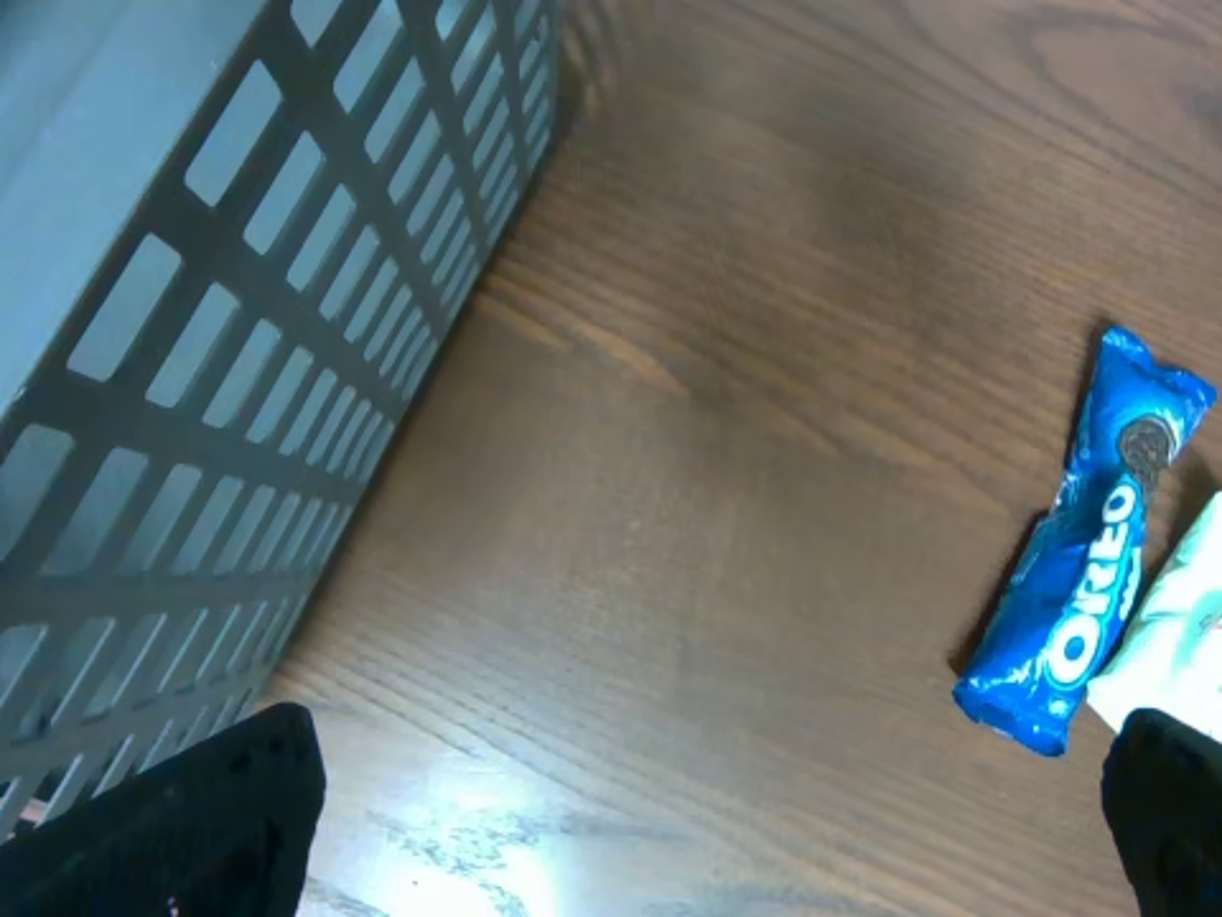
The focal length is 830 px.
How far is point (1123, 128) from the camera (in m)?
0.426
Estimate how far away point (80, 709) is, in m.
0.189
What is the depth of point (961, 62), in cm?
42.5
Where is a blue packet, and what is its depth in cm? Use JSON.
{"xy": [1073, 587], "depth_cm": 34.3}
